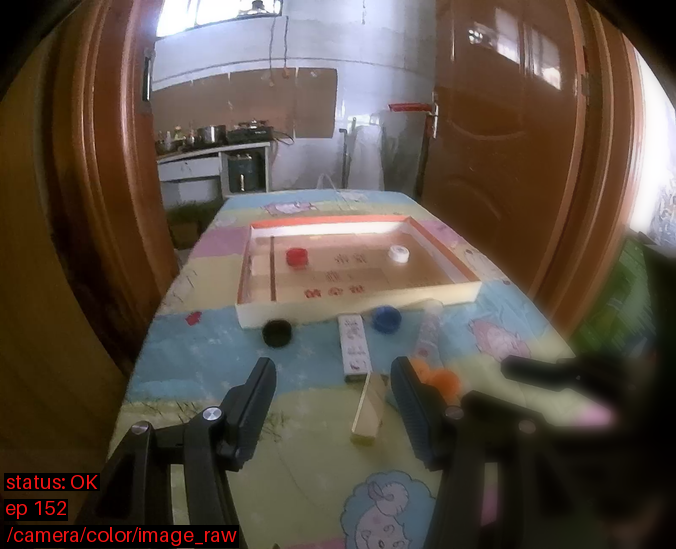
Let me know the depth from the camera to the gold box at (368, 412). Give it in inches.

7.1 inches

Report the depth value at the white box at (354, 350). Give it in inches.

9.4 inches

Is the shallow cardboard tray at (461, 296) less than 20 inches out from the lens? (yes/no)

yes

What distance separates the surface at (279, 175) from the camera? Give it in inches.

78.2 inches

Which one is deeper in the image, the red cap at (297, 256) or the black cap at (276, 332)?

the red cap

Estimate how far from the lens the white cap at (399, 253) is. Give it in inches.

14.7 inches

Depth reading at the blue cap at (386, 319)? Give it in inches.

10.9 inches

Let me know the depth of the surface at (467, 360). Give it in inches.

9.4 inches

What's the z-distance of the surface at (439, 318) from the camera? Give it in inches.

10.5 inches

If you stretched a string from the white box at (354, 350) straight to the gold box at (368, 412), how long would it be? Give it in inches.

2.7 inches

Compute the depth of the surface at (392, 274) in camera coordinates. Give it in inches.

13.9 inches

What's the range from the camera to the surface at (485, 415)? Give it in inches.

4.7 inches

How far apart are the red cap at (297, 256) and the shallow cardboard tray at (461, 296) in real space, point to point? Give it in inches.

8.7 inches

